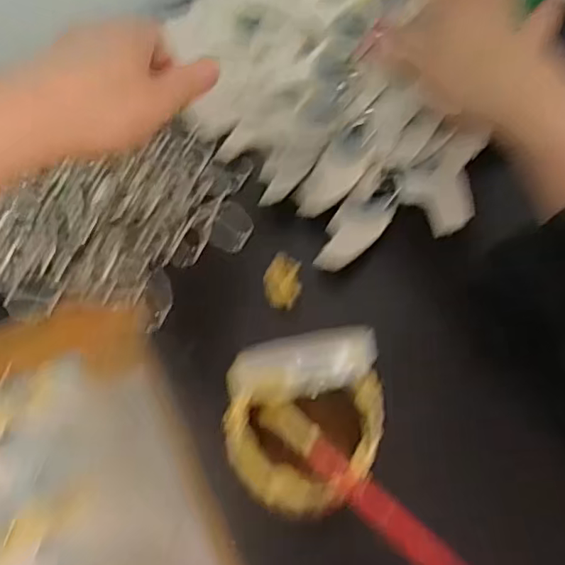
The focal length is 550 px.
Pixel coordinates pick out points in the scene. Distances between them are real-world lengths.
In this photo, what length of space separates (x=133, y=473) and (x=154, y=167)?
212mm

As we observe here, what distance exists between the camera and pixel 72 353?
34.5 centimetres

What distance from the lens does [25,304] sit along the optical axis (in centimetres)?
36.3

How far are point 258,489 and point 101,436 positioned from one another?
125 mm

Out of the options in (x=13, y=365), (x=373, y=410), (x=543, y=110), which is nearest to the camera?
(x=373, y=410)

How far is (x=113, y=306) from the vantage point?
1.171 feet

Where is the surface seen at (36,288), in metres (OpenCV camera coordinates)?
(-0.162, 0.004, 0.365)

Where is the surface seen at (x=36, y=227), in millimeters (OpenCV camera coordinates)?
(-169, -38, 380)

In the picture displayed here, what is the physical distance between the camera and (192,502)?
0.295m

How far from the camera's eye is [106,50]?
0.251m

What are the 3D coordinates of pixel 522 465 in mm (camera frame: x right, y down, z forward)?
(157, 120, 362)

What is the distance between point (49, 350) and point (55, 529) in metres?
0.106

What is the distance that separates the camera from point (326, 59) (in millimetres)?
397

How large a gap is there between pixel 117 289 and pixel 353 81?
22.3 cm

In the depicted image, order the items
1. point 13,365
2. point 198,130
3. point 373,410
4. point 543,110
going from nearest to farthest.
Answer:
1. point 373,410
2. point 543,110
3. point 13,365
4. point 198,130

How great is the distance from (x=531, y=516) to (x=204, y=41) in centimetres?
42.8

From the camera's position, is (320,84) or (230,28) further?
(230,28)

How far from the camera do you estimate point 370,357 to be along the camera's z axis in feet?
0.847

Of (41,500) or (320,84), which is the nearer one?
(41,500)

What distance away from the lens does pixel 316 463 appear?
241mm

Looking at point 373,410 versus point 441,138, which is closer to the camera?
point 373,410

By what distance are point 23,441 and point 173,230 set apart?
16.1 centimetres

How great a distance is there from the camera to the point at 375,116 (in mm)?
390
